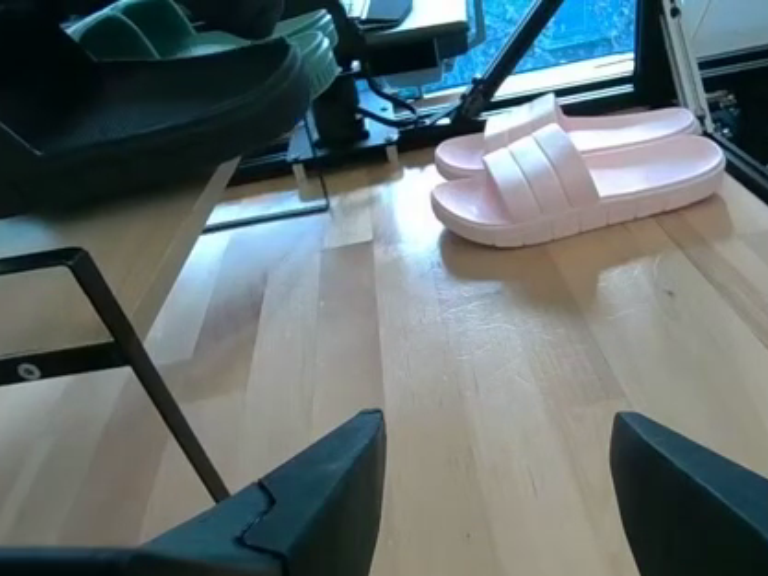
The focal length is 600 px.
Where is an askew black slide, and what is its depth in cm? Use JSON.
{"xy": [19, 129], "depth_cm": 26.9}
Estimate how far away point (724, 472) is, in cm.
8.0
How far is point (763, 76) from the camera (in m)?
0.701
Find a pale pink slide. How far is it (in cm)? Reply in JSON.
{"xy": [555, 192], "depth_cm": 48.0}
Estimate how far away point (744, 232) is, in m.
0.470
